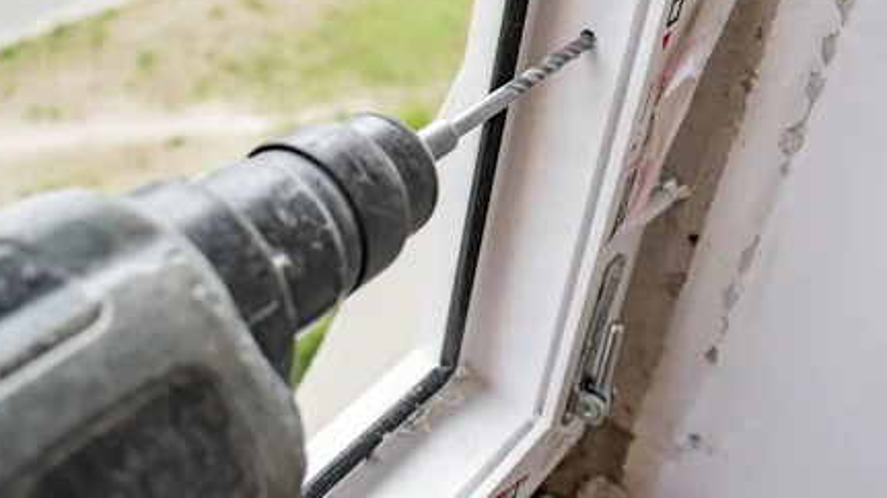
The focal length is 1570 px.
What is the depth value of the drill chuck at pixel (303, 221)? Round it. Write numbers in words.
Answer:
fifty-three centimetres
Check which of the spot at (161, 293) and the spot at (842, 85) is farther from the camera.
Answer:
the spot at (842, 85)
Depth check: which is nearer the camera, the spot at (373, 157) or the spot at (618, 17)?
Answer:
the spot at (373, 157)
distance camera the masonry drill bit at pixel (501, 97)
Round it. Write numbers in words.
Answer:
seventy centimetres
